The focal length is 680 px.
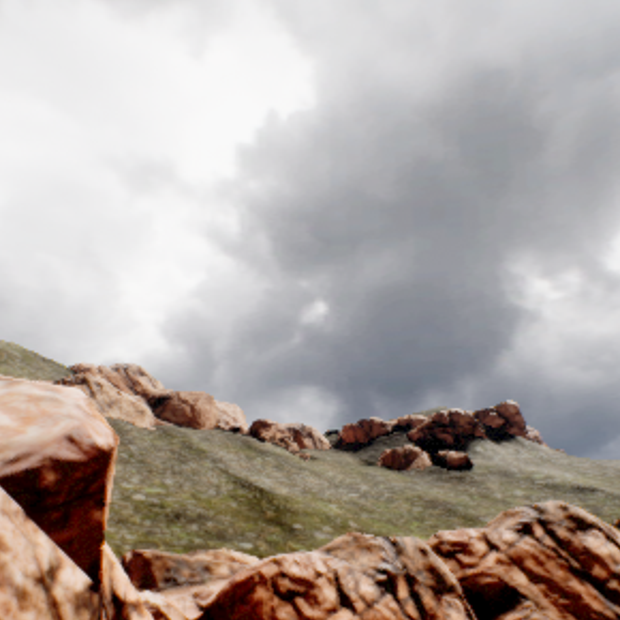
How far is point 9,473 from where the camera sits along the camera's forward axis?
12.7 m

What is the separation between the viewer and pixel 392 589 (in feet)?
108

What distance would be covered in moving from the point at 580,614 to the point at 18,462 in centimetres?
3790

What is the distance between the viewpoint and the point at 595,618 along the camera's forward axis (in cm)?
3908

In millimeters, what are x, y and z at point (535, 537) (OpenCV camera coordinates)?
(15257, 15650, 44117)

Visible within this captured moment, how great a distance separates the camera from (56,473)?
43.4 feet

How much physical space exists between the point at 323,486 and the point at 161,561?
37.7 metres

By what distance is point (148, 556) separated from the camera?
39.8 meters

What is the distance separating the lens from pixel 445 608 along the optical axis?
111 feet

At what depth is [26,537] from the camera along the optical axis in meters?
9.42

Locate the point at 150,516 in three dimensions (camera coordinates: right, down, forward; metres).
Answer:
(-13.46, 17.89, 56.42)

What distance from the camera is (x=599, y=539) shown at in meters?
44.6

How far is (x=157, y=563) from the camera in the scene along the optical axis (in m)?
39.6

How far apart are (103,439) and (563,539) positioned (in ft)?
126

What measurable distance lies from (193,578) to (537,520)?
23437 millimetres

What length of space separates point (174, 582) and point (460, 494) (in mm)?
46552

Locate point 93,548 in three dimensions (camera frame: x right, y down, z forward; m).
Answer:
(-4.60, 5.16, 14.08)
